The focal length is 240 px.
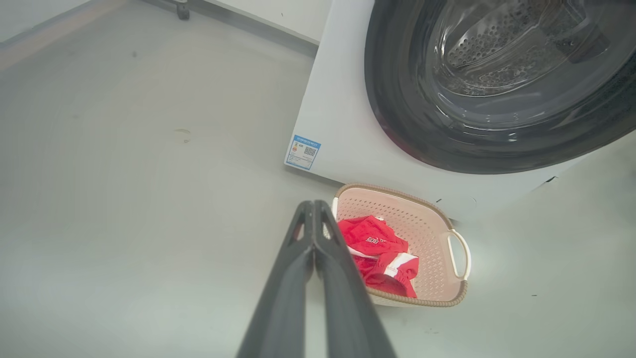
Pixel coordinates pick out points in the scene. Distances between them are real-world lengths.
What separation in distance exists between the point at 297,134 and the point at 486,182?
1.575 feet

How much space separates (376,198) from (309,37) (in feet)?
2.732

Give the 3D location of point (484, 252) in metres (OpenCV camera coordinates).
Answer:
(0.530, 0.195, 0.760)

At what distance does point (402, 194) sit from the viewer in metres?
0.571

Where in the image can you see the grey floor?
(124, 199)

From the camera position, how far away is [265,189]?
64.8 centimetres

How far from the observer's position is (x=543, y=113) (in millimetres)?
418

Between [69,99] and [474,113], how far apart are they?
99.2cm

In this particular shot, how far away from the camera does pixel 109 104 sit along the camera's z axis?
65.3 centimetres

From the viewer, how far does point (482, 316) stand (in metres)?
0.629

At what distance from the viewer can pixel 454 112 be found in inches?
18.20

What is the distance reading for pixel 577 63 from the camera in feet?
1.200

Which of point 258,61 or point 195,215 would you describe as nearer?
point 195,215

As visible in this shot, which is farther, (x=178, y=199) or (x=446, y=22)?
(x=178, y=199)

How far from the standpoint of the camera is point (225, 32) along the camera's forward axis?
3.443ft

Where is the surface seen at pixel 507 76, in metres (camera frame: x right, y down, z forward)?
(0.339, -0.204, 0.420)

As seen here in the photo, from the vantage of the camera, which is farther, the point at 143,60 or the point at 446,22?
the point at 143,60

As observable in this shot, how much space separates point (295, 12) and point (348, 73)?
75.3cm
